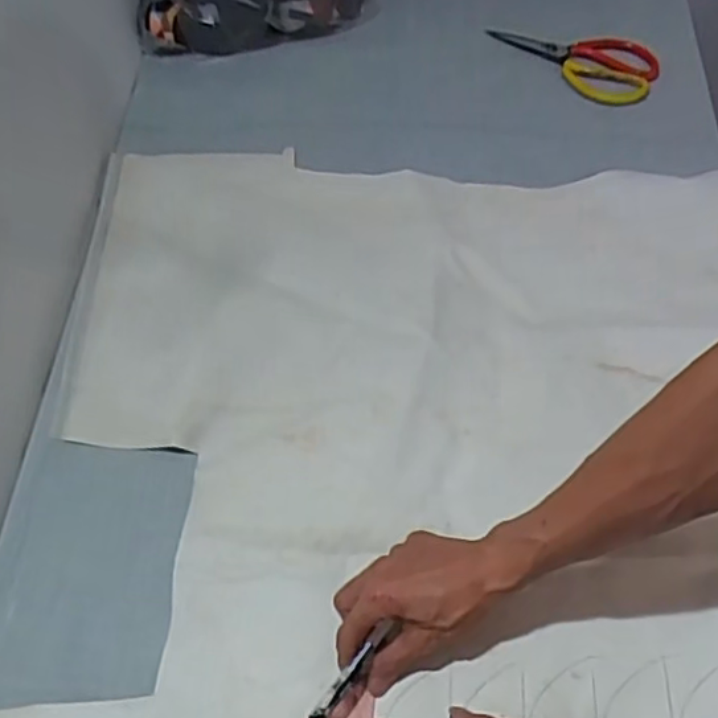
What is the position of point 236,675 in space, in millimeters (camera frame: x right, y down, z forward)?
(-93, 244, 602)

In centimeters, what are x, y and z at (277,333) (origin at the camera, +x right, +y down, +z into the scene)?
(-7.8, -2.4, 76.8)

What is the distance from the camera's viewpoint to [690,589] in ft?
1.930

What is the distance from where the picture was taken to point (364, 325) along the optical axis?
30.09 inches

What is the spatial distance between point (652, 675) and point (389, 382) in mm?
333

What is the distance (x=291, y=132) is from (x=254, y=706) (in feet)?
1.985

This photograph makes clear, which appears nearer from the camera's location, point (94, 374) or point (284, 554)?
point (284, 554)

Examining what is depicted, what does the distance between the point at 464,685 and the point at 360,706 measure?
0.082 m

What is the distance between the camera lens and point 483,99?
0.926m

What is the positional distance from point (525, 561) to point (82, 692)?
361mm

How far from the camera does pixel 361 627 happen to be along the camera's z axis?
1.841 ft

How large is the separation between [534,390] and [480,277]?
14.0 centimetres

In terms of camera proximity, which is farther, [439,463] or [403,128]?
[403,128]

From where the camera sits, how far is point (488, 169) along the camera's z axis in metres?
0.861

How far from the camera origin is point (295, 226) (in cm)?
81.7

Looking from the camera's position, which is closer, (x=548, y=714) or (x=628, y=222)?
(x=548, y=714)

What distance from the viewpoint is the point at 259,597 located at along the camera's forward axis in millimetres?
631

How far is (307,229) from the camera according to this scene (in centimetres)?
81.7

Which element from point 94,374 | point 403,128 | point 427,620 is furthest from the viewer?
point 403,128

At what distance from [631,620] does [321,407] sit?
32.3 cm

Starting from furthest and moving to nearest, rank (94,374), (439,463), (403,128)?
(403,128), (94,374), (439,463)

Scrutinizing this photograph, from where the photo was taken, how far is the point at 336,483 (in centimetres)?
66.9

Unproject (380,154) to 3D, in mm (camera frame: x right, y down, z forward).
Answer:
(27, -238, 906)
